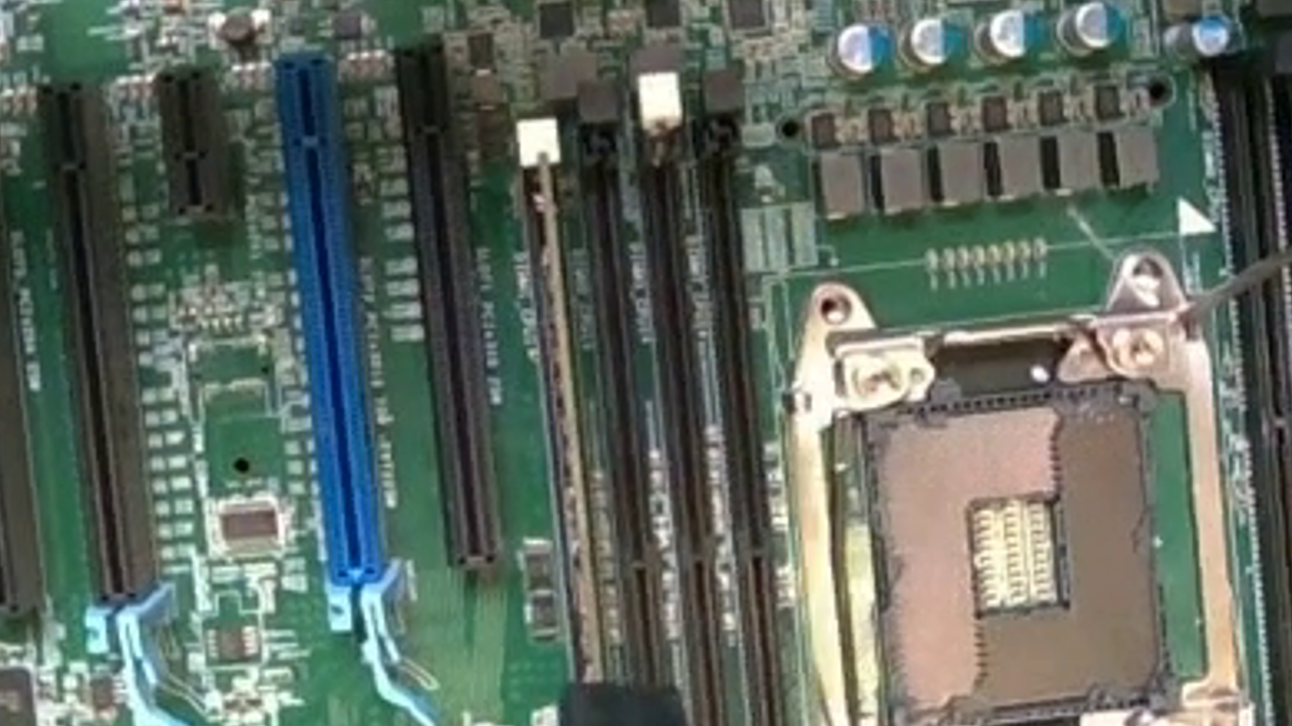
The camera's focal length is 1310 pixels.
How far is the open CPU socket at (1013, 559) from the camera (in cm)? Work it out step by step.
Real size ≈ 7.8 cm
Edges: (798, 584), (1226, 536)
Size in pixels = √((1226 − 798)² + (584 − 536)²) = 431 px
Distance from the camera = focal length × real size ÷ size in pixels = 1310 × 7.8 ÷ 431 = 23.7 cm
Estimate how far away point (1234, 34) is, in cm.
22.9
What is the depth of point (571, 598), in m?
0.23
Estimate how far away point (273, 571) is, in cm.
23.1
